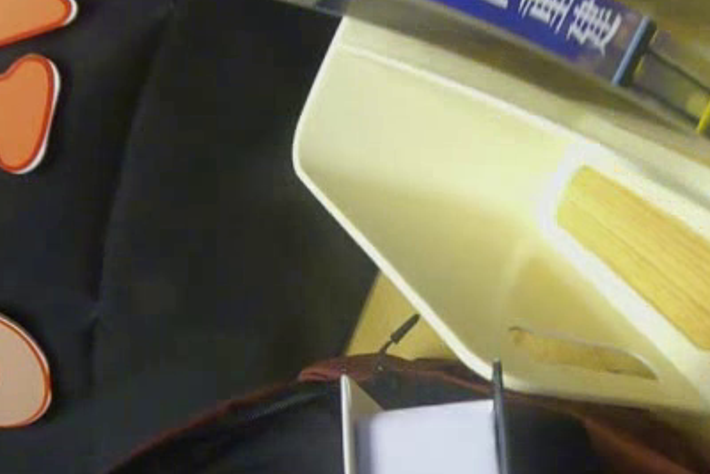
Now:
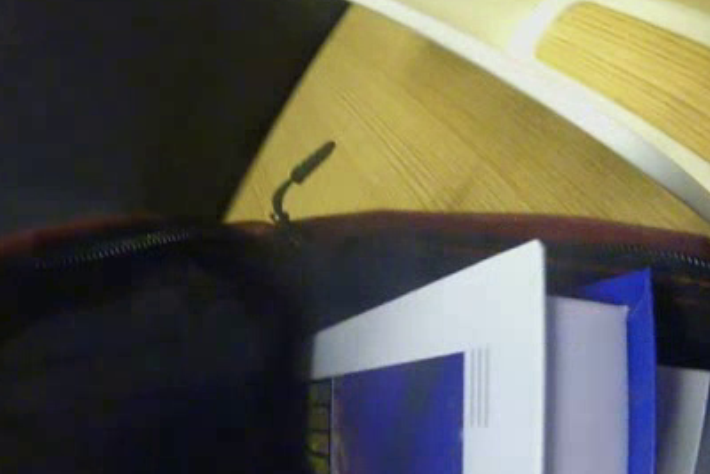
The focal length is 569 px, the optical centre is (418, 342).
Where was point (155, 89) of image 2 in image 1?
[282, 242]
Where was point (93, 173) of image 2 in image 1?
[241, 307]
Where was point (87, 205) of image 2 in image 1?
[239, 331]
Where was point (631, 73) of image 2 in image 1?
[611, 238]
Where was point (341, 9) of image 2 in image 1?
hidden
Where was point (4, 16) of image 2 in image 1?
[150, 191]
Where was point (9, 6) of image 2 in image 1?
[152, 183]
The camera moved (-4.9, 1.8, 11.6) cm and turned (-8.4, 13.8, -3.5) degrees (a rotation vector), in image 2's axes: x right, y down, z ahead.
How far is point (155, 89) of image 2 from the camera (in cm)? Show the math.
In image 1: (282, 242)
Lens distortion: too large to triangulate
Depth ≈ 36.0 cm
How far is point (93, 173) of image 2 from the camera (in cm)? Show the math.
In image 1: (241, 307)
Lens distortion: too large to triangulate
Depth ≈ 38.6 cm
